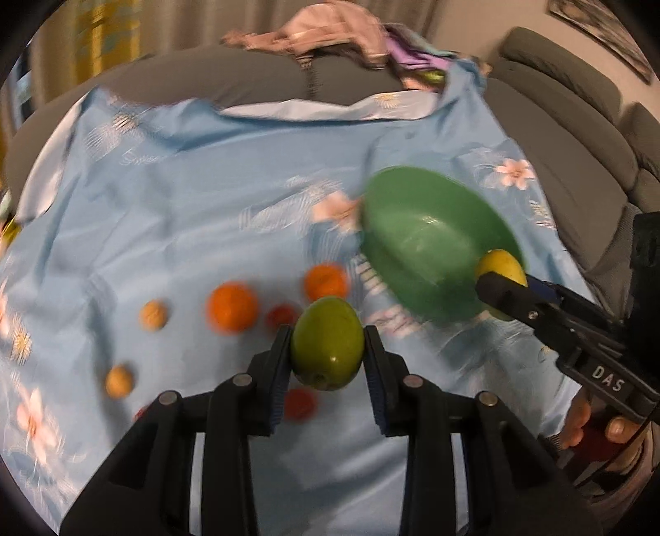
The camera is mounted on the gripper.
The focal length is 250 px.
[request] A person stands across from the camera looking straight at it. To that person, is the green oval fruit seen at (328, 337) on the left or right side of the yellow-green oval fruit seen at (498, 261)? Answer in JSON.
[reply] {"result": "right"}
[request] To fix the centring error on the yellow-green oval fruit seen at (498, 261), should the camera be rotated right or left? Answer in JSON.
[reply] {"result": "right"}
